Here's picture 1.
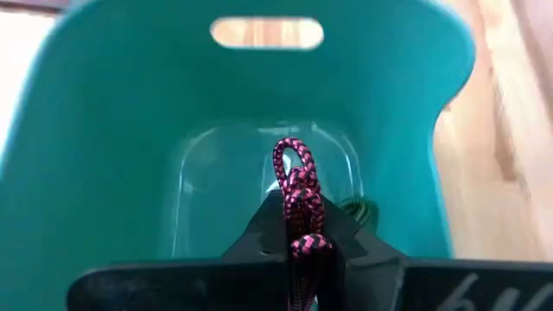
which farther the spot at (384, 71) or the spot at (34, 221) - the spot at (384, 71)
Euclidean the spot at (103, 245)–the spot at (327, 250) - 129 millimeters
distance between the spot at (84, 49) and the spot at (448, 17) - 161 millimeters
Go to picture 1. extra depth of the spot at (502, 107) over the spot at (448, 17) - 127 millimeters
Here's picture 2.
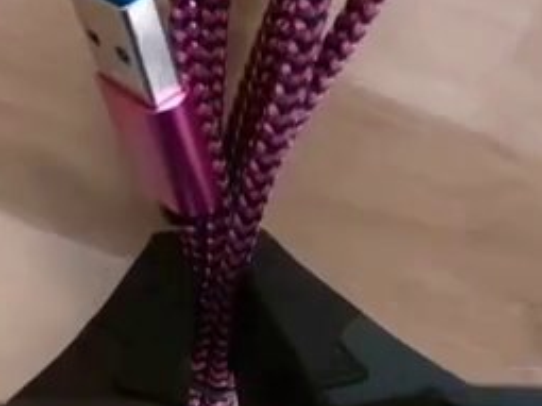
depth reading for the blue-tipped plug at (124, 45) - 81 millimeters
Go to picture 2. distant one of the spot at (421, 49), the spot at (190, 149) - the spot at (421, 49)
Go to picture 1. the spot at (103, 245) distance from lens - 143 millimeters
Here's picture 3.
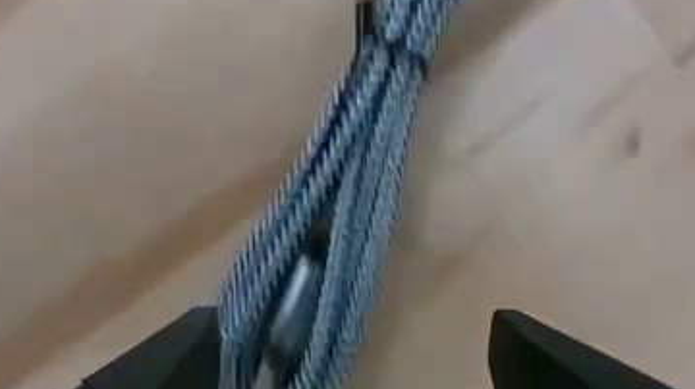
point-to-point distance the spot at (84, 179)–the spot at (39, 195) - 10 millimeters
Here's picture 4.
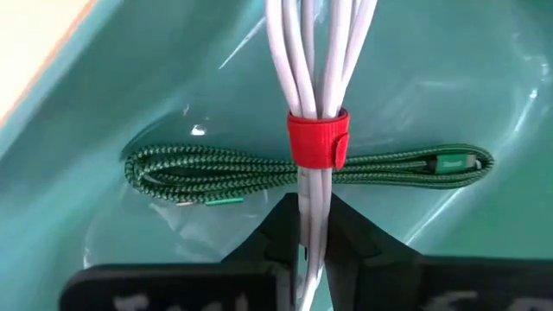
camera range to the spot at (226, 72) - 119 millimeters
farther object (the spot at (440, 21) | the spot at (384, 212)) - the spot at (384, 212)
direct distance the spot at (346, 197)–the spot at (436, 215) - 58 millimeters
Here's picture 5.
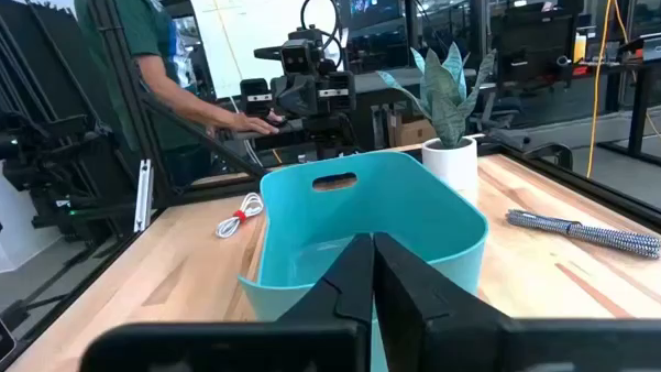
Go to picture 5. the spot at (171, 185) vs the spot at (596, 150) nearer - the spot at (171, 185)
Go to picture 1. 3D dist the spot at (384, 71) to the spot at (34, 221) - 179 millimeters
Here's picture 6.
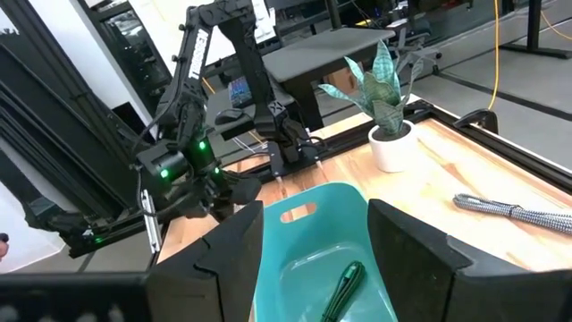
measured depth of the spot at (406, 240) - 76 millimeters
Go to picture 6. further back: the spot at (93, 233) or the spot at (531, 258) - the spot at (93, 233)
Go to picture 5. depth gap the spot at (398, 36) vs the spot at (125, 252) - 715 millimeters
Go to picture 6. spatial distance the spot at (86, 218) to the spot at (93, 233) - 45 millimeters
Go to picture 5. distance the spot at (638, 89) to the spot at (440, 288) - 3735 millimeters
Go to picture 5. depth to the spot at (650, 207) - 432 millimeters
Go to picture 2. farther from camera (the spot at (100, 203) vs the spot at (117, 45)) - the spot at (100, 203)
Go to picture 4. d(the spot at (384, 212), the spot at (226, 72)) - 109 millimeters
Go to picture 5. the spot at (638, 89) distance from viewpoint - 2763 millimeters
